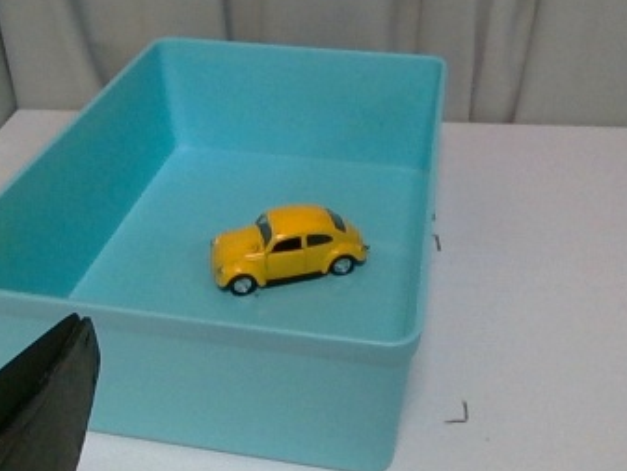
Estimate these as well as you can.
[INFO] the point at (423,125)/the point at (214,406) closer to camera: The point at (214,406)
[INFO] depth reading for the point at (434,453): 39.6 centimetres
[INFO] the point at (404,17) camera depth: 61.1 centimetres
